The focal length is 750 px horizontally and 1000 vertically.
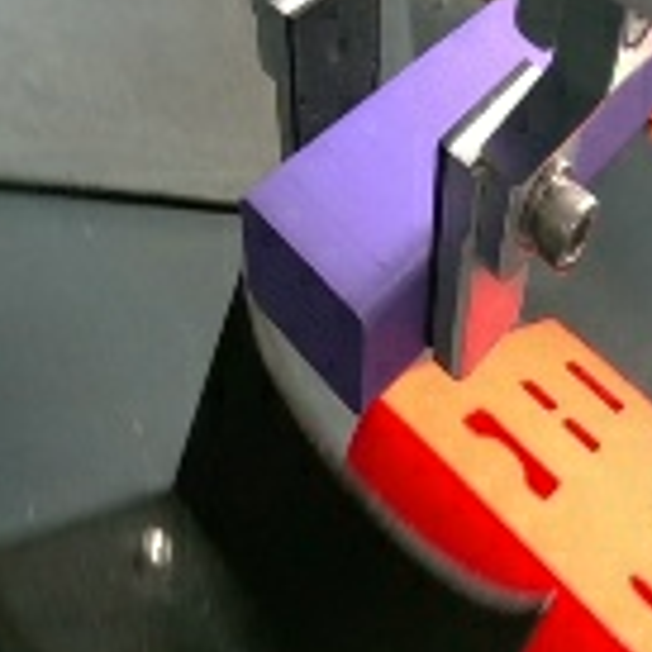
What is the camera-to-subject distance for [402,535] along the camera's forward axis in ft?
0.67

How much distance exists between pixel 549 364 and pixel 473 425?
0.10 m

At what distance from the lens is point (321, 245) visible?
0.401ft

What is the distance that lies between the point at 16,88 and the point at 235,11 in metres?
0.18

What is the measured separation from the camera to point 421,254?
121 millimetres

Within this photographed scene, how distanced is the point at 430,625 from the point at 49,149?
277 mm

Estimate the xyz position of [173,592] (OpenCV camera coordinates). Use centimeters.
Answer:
(-4.6, 6.1, 22.6)

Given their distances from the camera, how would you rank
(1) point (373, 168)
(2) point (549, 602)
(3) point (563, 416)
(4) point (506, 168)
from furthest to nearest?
(3) point (563, 416), (2) point (549, 602), (1) point (373, 168), (4) point (506, 168)

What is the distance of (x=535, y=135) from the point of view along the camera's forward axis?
0.357ft

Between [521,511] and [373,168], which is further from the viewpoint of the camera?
[521,511]

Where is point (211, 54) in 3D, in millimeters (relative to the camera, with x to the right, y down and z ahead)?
(-72, -128, 484)

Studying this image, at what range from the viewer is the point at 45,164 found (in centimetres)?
37.8

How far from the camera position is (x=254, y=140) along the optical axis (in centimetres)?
50.2

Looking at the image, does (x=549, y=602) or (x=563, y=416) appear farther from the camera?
(x=563, y=416)

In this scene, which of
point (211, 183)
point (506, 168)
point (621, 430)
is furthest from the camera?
point (211, 183)

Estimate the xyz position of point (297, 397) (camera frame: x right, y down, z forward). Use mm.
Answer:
(-9, 17, 230)

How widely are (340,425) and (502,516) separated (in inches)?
4.63

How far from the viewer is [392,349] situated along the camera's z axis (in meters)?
0.12

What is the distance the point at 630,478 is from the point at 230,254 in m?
0.24

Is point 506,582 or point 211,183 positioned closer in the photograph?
point 506,582

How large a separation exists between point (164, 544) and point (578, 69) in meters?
0.17

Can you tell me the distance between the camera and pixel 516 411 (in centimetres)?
33.0

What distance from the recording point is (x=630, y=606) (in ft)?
0.83
